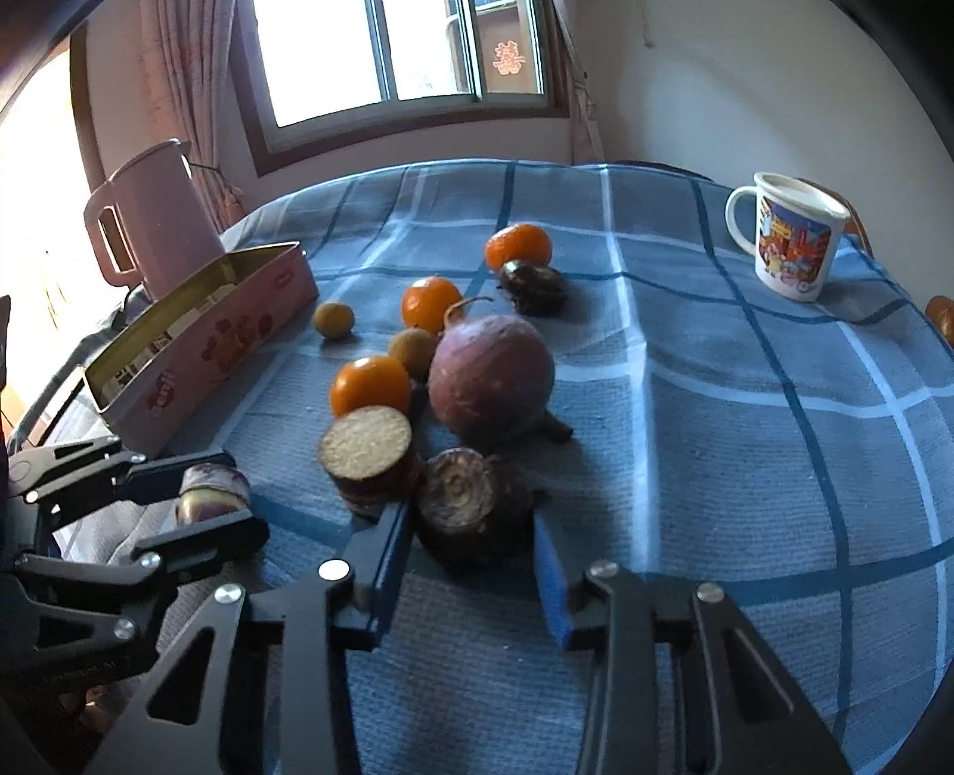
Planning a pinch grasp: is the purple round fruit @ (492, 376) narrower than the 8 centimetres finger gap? yes
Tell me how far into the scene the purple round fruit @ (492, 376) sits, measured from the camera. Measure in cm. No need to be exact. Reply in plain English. In this image, the depth of the purple round fruit @ (492, 376) is roughly 12 centimetres.
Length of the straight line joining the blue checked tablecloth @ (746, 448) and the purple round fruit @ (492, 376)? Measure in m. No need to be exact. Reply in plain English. Between the blue checked tablecloth @ (746, 448) and the purple round fruit @ (492, 376), the distance is 0.12 metres.
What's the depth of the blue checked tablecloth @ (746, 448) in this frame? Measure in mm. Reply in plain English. The depth of the blue checked tablecloth @ (746, 448) is 129 millimetres.
